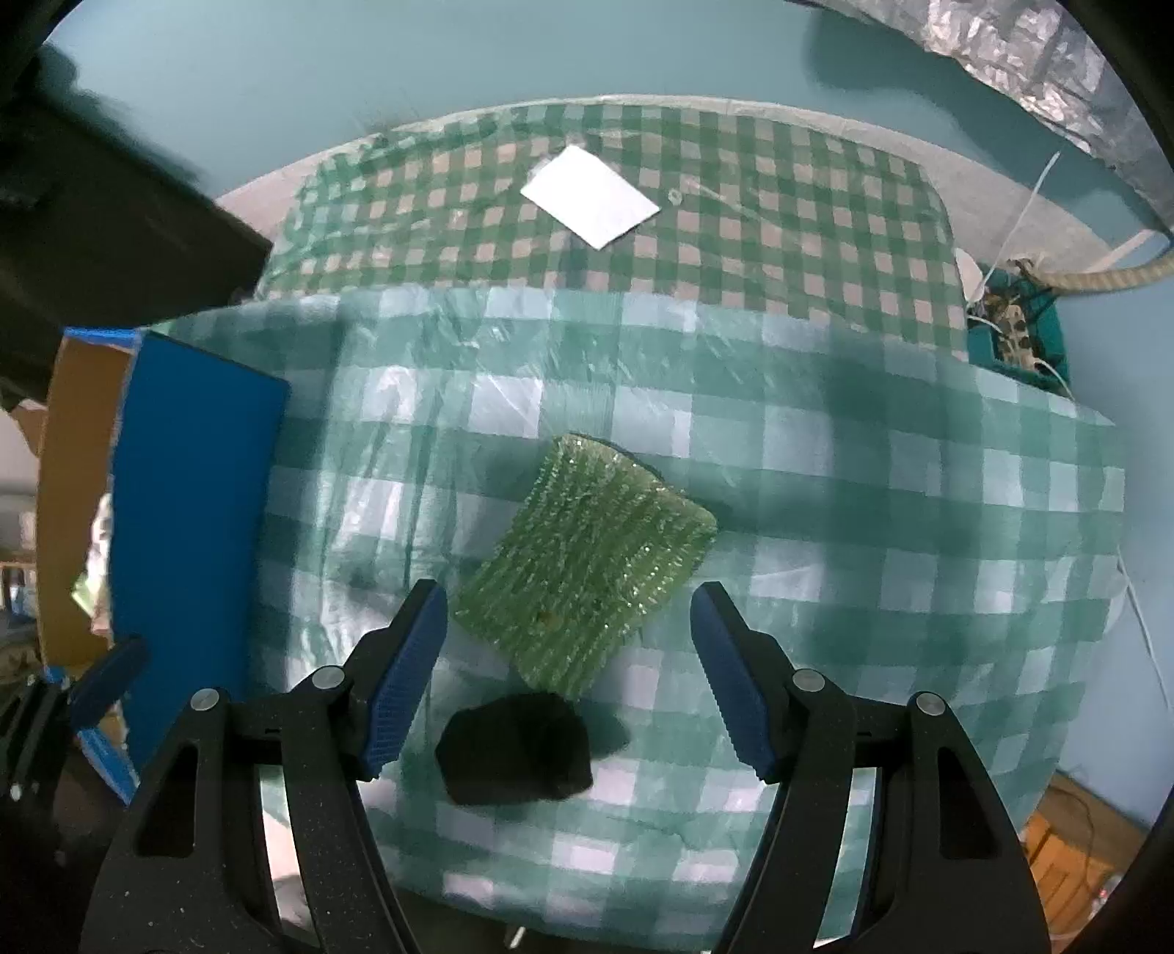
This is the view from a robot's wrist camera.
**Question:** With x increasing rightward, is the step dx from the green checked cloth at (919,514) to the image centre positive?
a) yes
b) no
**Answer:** b

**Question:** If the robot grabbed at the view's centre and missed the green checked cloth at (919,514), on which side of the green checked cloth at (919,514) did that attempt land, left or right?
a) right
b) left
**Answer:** b

